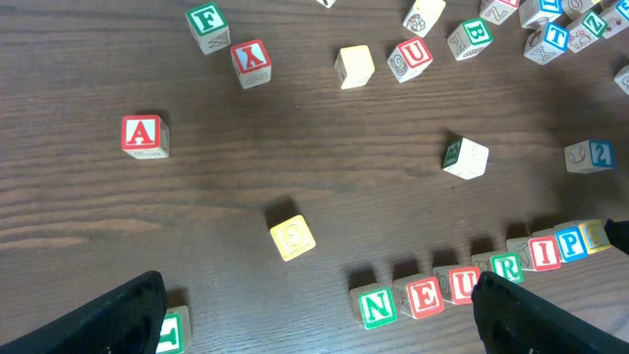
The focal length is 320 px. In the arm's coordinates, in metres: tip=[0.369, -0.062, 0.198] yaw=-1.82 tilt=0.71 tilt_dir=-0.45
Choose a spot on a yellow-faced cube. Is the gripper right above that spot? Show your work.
Yellow-faced cube: at (293, 239)
Where the gripper would land: (274, 266)
Offset right in the image ≈ 0.013 m
Offset up in the image ≈ 0.024 m
Image right, in the arm's axes = (cos(yaw), sin(yaw)) = (cos(-1.82), sin(-1.82)) = (-0.247, -0.969)
Image up, in the arm's axes = (-sin(yaw), cos(yaw)) = (0.969, -0.247)
Move = offset right · image right + offset up · image up = 0.013 · (-0.247, -0.969) + 0.024 · (0.969, -0.247) = (0.020, -0.019) m
Goal = tip + move = (0.369, -0.062) + (0.020, -0.019) = (0.389, -0.081) m
Distance to move = √(0.020² + (-0.019)²) = 0.028 m
Lined up (within 0.02 m)? 0.028 ≥ 0.02, so no
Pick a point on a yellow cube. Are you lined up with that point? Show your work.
Yellow cube: at (355, 68)
Where the gripper would land: (274, 266)
Offset right in the image ≈ 0.067 m
Offset up in the image ≈ 0.189 m
Image right, in the arm's axes = (cos(yaw), sin(yaw)) = (cos(-1.82), sin(-1.82)) = (-0.247, -0.969)
Image up, in the arm's axes = (-sin(yaw), cos(yaw)) = (0.969, -0.247)
Move = offset right · image right + offset up · image up = 0.067 · (-0.247, -0.969) + 0.189 · (0.969, -0.247) = (0.167, -0.112) m
Goal = tip + move = (0.369, -0.062) + (0.167, -0.112) = (0.536, -0.174) m
Distance to move = √(0.167² + (-0.112)²) = 0.201 m
Lined up (within 0.02 m)? 0.201 ≥ 0.02, so no
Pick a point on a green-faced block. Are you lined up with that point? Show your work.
Green-faced block: at (378, 313)
Where the gripper would land: (274, 266)
Offset right in the image ≈ 0.088 m
Offset up in the image ≈ -0.036 m
Image right, in the arm's axes = (cos(yaw), sin(yaw)) = (cos(-1.82), sin(-1.82)) = (-0.247, -0.969)
Image up, in the arm's axes = (-sin(yaw), cos(yaw)) = (0.969, -0.247)
Move = offset right · image right + offset up · image up = 0.088 · (-0.247, -0.969) + (-0.036) · (0.969, -0.247) = (-0.057, -0.076) m
Goal = tip + move = (0.369, -0.062) + (-0.057, -0.076) = (0.312, -0.138) m
Distance to move = √((-0.057)² + (-0.076)²) = 0.095 m
Lined up (within 0.02 m)? 0.095 ≥ 0.02, so no
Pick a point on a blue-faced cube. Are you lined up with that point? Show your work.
Blue-faced cube: at (546, 42)
Where the gripper would land: (274, 266)
Offset right in the image ≈ 0.296 m
Offset up in the image ≈ 0.250 m
Image right, in the arm's axes = (cos(yaw), sin(yaw)) = (cos(-1.82), sin(-1.82)) = (-0.247, -0.969)
Image up, in the arm's axes = (-sin(yaw), cos(yaw)) = (0.969, -0.247)
Move = offset right · image right + offset up · image up = 0.296 · (-0.247, -0.969) + 0.250 · (0.969, -0.247) = (0.169, -0.349) m
Goal = tip + move = (0.369, -0.062) + (0.169, -0.349) = (0.538, -0.411) m
Distance to move = √(0.169² + (-0.349)²) = 0.388 m
Lined up (within 0.02 m)? 0.388 ≥ 0.02, so no
